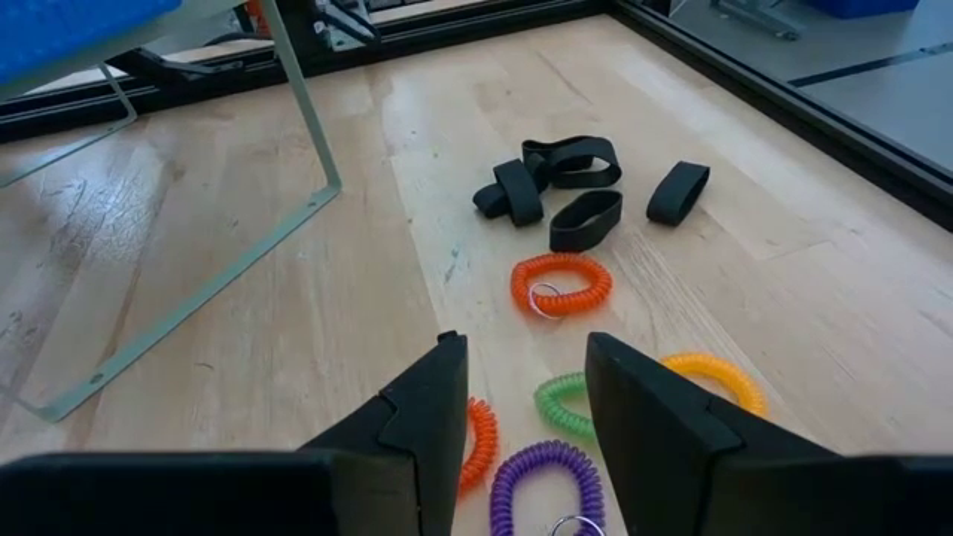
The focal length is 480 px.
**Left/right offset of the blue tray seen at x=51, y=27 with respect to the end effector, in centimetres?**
left: 17.8 centimetres

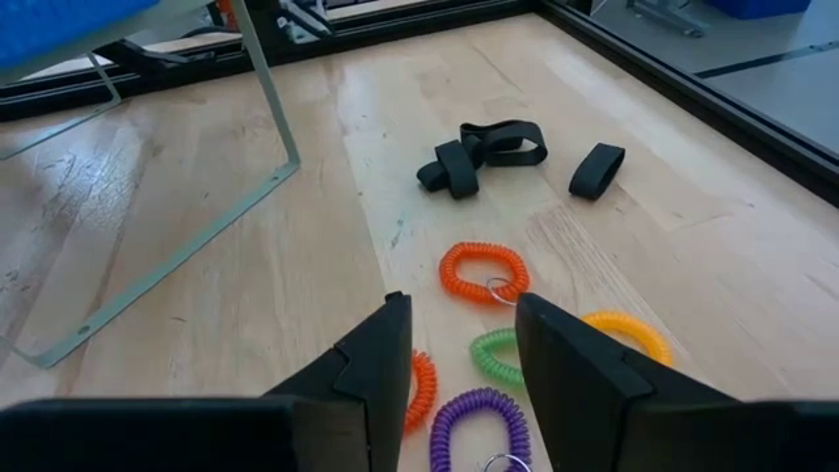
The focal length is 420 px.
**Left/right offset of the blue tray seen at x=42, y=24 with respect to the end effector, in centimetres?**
left: 17.8 centimetres

